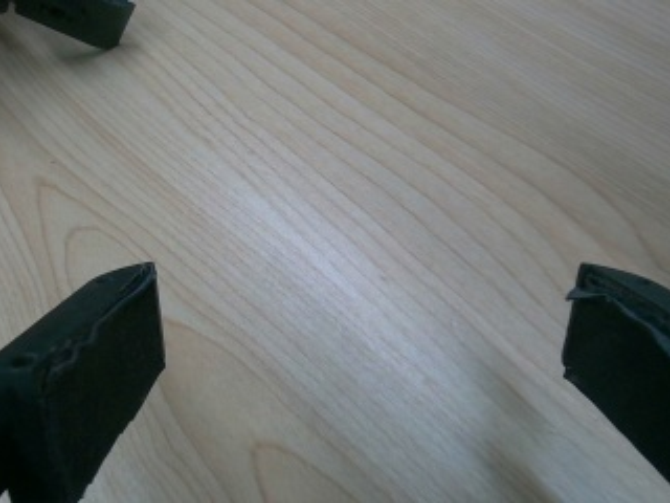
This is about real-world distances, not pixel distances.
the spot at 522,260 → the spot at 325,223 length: 62 millimetres
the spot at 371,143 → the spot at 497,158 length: 44 millimetres
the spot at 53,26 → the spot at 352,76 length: 129 millimetres
